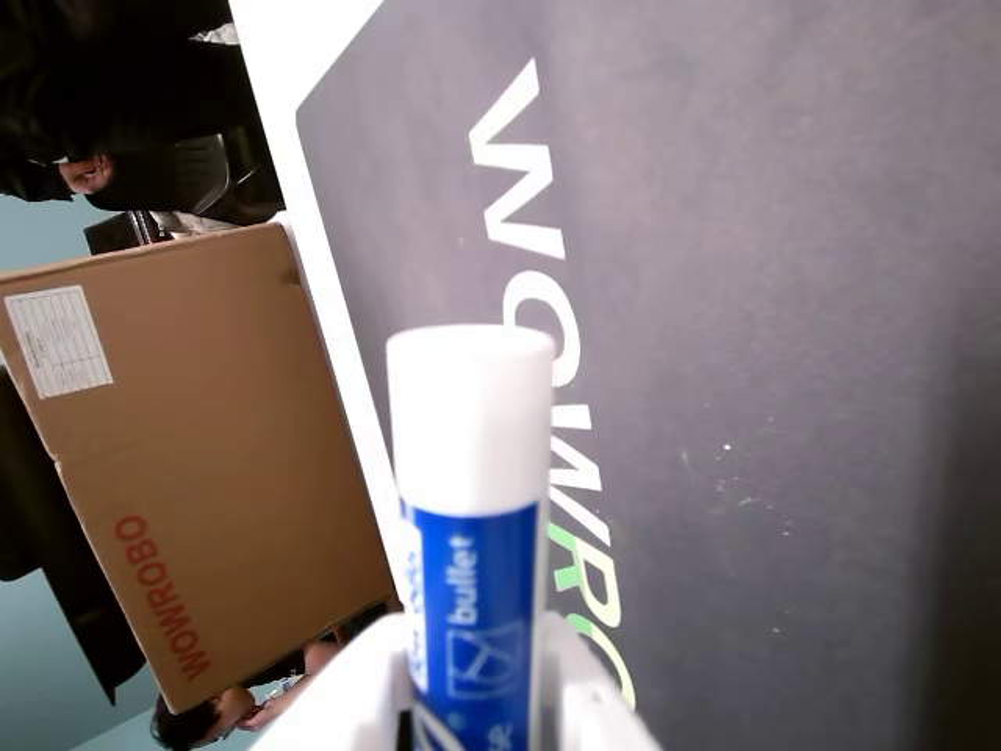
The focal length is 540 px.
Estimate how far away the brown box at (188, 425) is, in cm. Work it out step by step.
True size ≈ 39.6 cm
Opposite edges: (130, 251), (268, 665)
Apparent size = √((268 - 130)² + (665 - 251)²) = 436 px
Depth = focal length × true size / apparent size = 540 × 39.6 / 436 = 49.0 cm
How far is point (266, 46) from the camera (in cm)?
30.4
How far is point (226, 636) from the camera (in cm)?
50.3
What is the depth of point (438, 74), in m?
0.177
